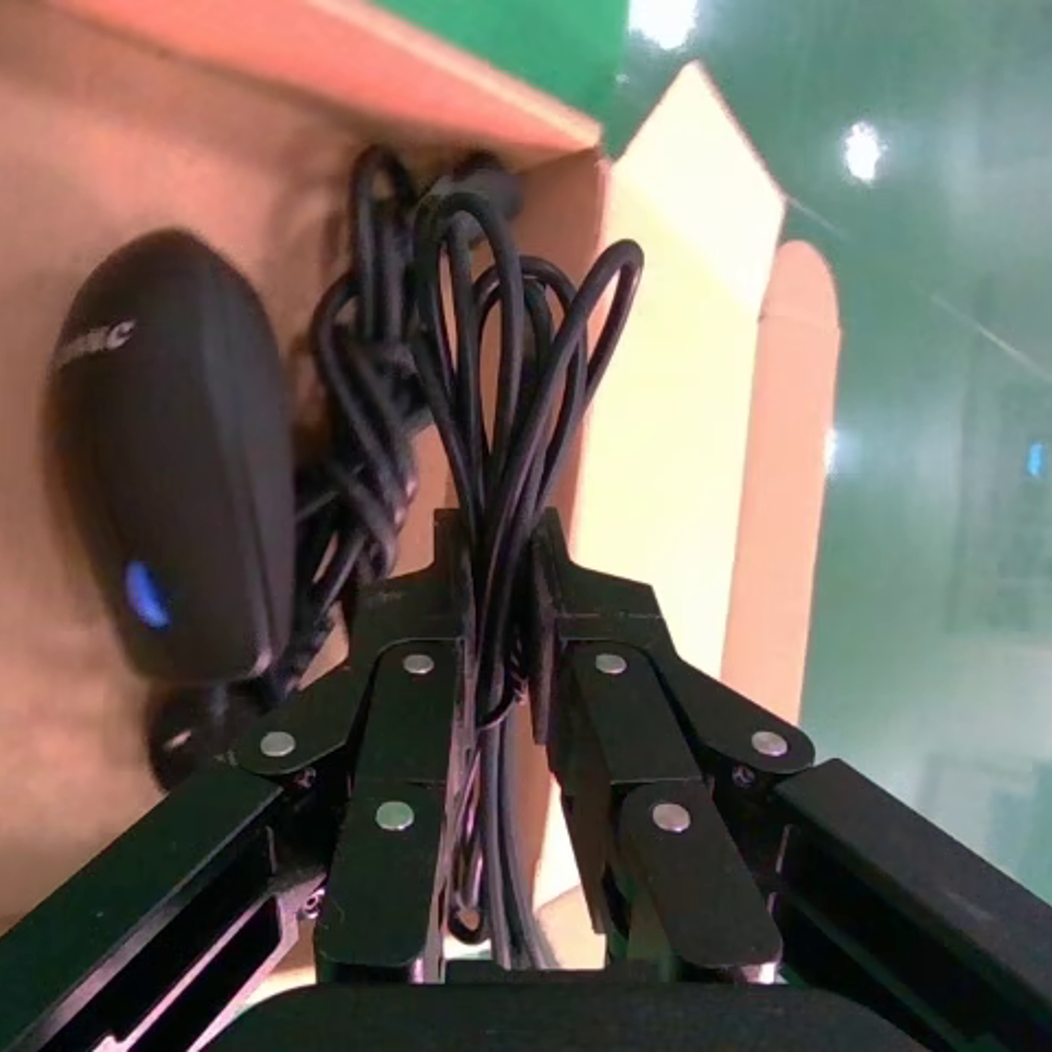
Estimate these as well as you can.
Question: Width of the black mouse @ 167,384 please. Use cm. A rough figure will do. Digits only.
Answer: 5

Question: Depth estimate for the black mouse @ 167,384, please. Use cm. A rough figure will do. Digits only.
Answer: 20

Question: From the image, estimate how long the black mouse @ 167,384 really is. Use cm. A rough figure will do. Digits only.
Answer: 10

